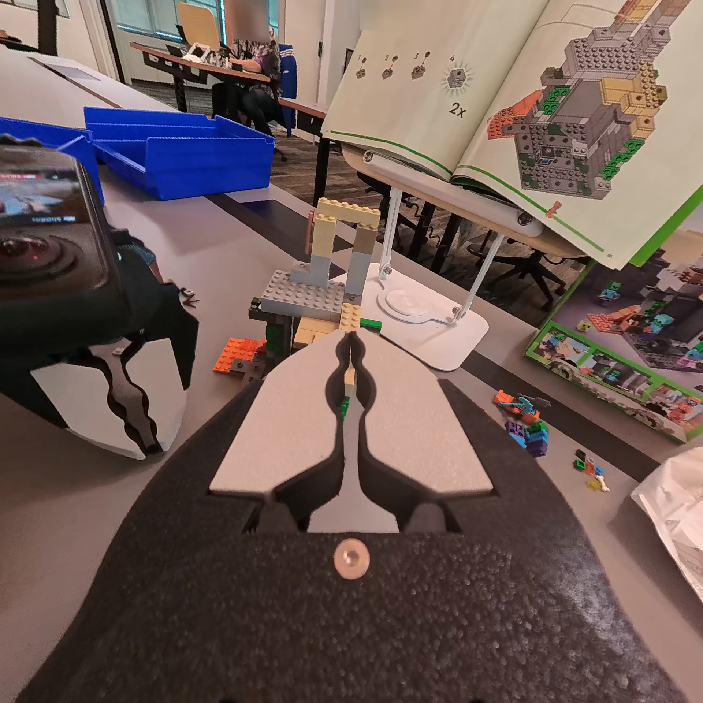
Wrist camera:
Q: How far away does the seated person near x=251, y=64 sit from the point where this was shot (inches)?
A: approx. 110.2 in
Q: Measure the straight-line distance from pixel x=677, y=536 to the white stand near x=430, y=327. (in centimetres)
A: approx. 29.2 cm
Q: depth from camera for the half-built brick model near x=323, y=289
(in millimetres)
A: approx. 255 mm
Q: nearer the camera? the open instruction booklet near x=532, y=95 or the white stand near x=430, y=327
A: the open instruction booklet
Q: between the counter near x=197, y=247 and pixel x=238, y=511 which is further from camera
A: the counter near x=197, y=247
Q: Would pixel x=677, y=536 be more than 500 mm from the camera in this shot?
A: nope
